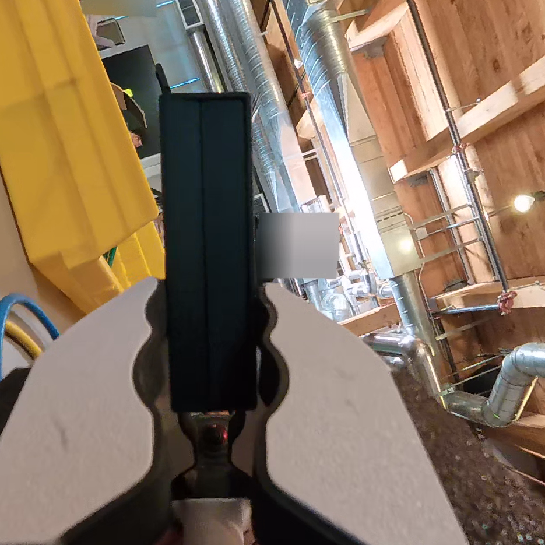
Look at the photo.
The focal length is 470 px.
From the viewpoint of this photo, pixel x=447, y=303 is 427.4 cm away.
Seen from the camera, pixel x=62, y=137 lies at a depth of 35.6 cm.
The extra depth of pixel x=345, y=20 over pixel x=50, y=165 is 407.5 cm.
